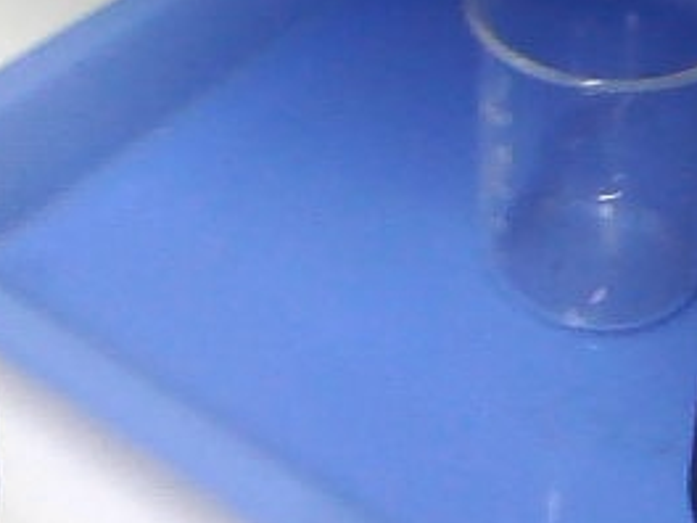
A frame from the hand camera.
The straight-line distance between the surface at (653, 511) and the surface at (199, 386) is 0.097 m.
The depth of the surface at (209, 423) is 0.251 m.
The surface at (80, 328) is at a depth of 0.302 m.
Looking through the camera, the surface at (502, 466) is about 0.275 m away.
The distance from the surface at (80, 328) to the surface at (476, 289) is 0.092 m.
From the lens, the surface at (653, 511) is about 0.267 m away.
